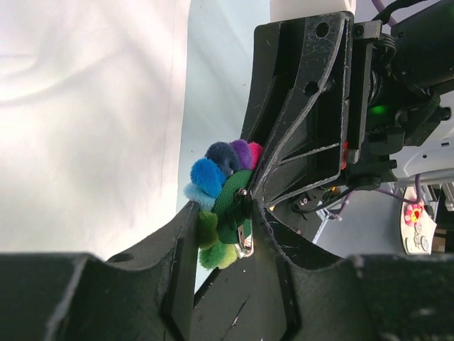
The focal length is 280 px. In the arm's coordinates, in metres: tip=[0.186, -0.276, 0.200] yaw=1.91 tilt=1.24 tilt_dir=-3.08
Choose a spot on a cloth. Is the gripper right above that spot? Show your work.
Cloth: at (93, 69)
Spot straight below the gripper: (226, 205)
Error right in the picture: about -0.044 m
Error up in the picture: about 0.169 m
Picture right, in the arm's axes = (cos(yaw), sin(yaw)) = (cos(1.91), sin(1.91)) = (-0.333, 0.943)
Picture up, in the arm's axes = (-sin(yaw), cos(yaw)) = (-0.943, -0.333)
Move = error right * picture right + error up * picture up = -0.044 * (-0.333, 0.943) + 0.169 * (-0.943, -0.333) = (-0.145, -0.098) m
Goal = tip + move = (0.186, -0.276) + (-0.145, -0.098) = (0.041, -0.374) m
Length of the move = sqrt((-0.145)^2 + (-0.098)^2) = 0.175 m
Lined up (within 0.02 m)? 0.175 >= 0.02, so no
